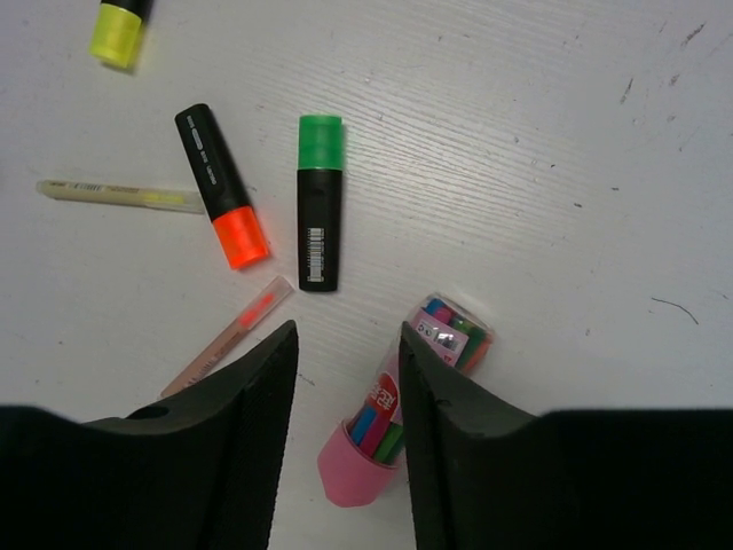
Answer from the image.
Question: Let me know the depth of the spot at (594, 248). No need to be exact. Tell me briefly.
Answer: Estimated at 26 cm.

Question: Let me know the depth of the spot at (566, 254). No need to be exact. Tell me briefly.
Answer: Estimated at 26 cm.

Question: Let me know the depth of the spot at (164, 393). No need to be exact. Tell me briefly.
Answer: Estimated at 30 cm.

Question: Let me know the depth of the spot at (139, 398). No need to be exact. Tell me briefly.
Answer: Estimated at 31 cm.

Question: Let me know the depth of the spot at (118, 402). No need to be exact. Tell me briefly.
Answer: Estimated at 31 cm.

